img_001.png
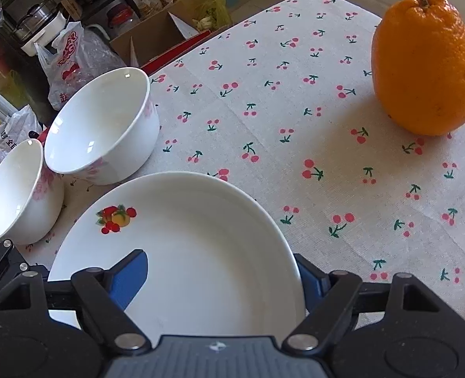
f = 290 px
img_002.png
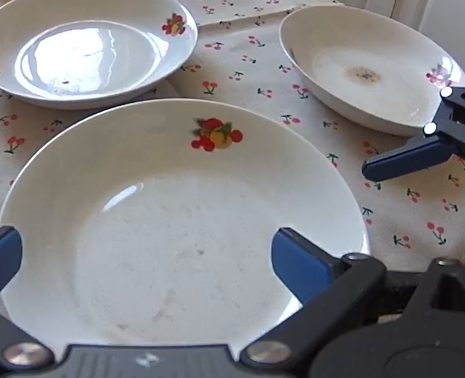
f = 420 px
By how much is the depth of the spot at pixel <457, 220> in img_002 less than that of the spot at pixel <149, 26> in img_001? 24.9 in.
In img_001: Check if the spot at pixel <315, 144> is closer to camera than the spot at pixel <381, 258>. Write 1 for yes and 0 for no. 0
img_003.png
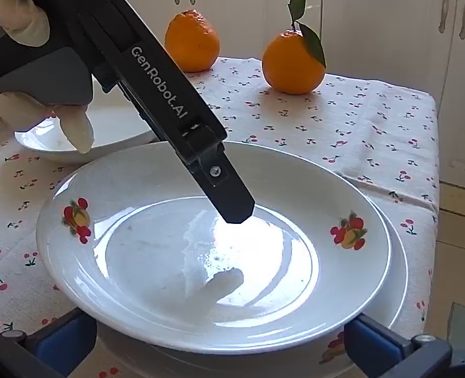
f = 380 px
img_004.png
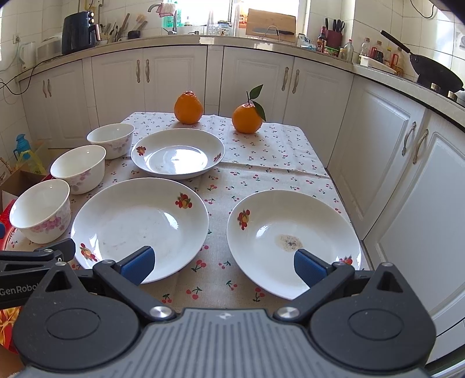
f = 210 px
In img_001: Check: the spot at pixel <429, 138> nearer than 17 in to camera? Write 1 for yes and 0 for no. 1
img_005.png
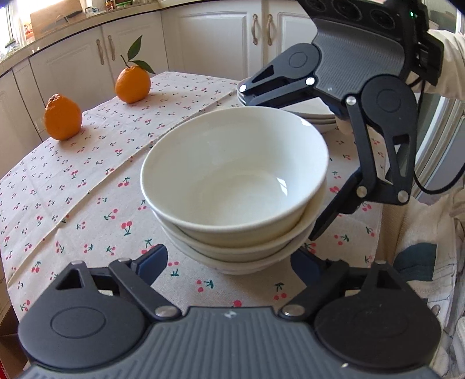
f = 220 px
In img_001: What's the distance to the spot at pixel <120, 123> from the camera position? 10.6 in.
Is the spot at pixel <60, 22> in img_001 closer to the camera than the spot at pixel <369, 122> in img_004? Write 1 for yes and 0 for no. 0
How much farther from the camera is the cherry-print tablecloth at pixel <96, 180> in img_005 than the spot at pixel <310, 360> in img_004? 8.2 in.
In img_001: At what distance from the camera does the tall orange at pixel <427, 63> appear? 4.8 in.
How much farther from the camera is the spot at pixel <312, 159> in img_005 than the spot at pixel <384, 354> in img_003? 0.9 in.
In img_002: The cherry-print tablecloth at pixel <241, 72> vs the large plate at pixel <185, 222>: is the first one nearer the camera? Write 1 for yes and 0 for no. 0
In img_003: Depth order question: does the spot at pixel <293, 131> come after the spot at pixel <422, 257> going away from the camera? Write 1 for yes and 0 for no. 1
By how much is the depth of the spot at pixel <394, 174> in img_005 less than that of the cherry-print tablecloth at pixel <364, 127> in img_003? 11.6 in.
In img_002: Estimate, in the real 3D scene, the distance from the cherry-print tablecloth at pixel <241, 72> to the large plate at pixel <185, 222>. 6.5 in.
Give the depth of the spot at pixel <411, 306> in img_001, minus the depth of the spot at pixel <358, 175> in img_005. -1.8 in.
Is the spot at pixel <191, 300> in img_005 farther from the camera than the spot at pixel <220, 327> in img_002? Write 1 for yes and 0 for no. 0
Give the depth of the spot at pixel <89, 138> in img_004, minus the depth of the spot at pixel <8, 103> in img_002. 4.5 in.
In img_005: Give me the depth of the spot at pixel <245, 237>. 3.6 in.
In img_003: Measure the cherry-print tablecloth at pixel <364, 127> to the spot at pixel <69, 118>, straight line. 12.1 in.
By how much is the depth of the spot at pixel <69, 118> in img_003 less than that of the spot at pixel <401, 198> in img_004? 17.5 in.
